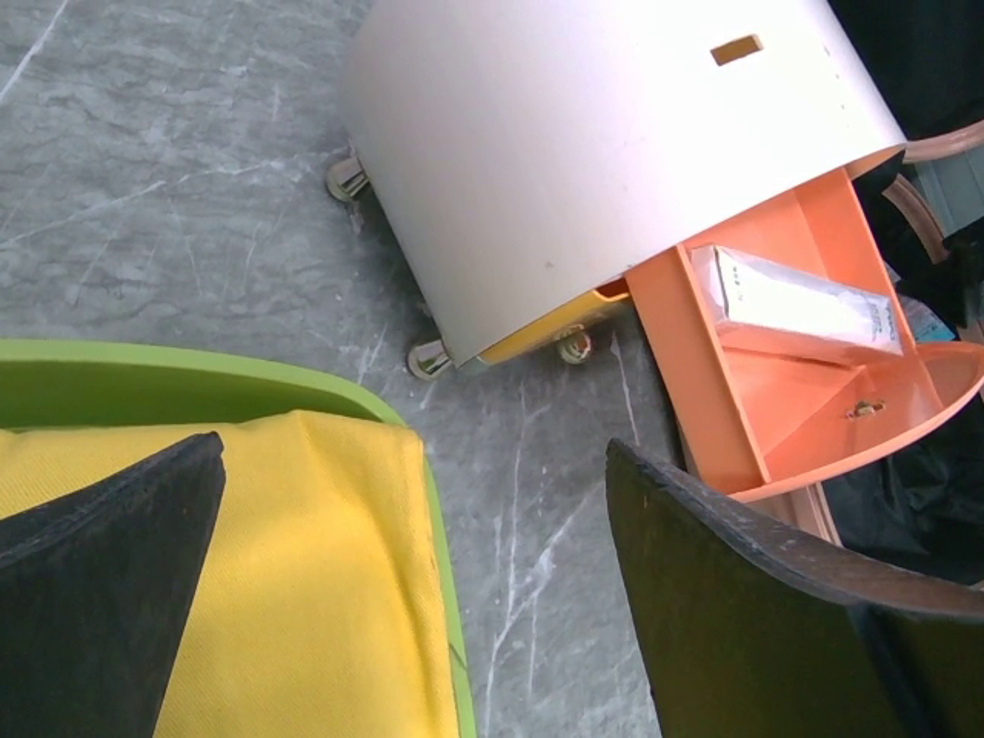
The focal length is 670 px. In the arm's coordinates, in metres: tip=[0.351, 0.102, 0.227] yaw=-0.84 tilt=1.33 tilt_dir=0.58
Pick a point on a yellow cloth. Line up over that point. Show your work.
Yellow cloth: at (315, 641)
Going straight down, the gripper lands at: (243, 532)
Error right in the picture ≈ 0.033 m
Error up in the picture ≈ -0.039 m
Picture right, in the arm's axes = (cos(yaw), sin(yaw)) = (cos(-0.84), sin(-0.84)) = (0.667, -0.745)
Picture up, in the arm's axes = (-sin(yaw), cos(yaw)) = (0.745, 0.667)
Move = error right × picture right + error up × picture up = 0.033 × (0.667, -0.745) + (-0.039) × (0.745, 0.667) = (-0.007, -0.051) m
Target = tip + move = (0.351, 0.102) + (-0.007, -0.051) = (0.344, 0.051) m
Length of the move = √((-0.007)² + (-0.051)²) = 0.051 m
Lined up before the move (within 0.02 m)? 0.051 ≥ 0.02, so no
